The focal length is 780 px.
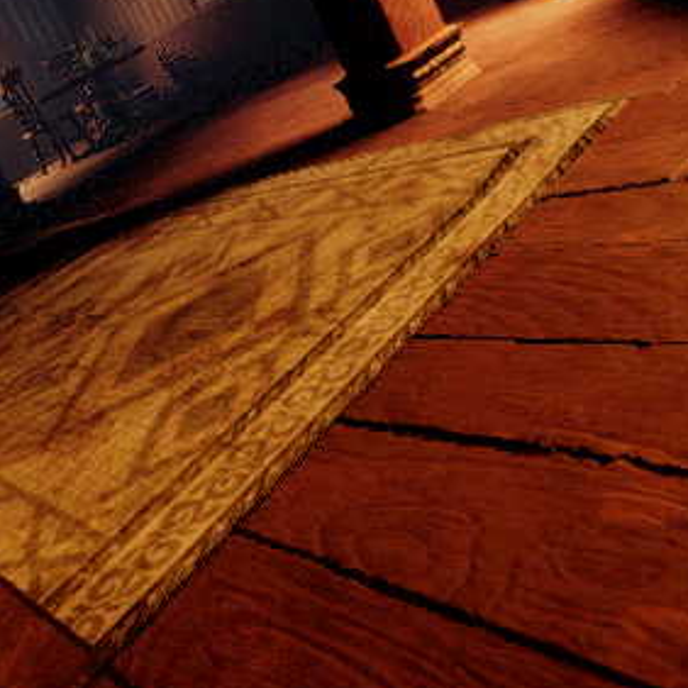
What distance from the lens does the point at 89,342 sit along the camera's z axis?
2.02m

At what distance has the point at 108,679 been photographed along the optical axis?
95 cm

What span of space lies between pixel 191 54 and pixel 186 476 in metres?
9.99

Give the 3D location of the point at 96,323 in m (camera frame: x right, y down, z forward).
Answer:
(-0.71, -0.06, 2.15)

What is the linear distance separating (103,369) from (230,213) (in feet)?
3.16

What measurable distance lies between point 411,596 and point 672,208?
0.85m

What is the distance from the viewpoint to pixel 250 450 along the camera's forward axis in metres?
1.23

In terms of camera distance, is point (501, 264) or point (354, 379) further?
point (501, 264)

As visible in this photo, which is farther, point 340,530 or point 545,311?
point 545,311

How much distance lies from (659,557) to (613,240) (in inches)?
27.4

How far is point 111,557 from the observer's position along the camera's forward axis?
1.12m

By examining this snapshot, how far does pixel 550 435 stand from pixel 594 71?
64.1 inches

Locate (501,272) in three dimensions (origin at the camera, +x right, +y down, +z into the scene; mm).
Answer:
(265, -137, 1458)

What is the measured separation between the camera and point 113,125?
8732 mm

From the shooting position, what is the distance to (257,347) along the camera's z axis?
154 cm

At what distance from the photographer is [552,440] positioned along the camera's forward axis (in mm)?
1018

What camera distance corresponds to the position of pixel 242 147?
3.89m

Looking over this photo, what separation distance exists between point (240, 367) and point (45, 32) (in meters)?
11.8

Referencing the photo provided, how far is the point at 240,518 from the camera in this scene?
1125mm

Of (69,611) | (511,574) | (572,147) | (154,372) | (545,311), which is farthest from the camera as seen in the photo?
(572,147)

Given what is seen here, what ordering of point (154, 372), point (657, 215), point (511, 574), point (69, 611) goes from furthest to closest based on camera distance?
point (154, 372) > point (657, 215) > point (69, 611) > point (511, 574)

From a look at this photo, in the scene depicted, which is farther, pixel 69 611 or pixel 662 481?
pixel 69 611

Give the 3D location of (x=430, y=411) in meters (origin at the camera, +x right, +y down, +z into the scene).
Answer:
(0.11, 0.09, 1.17)
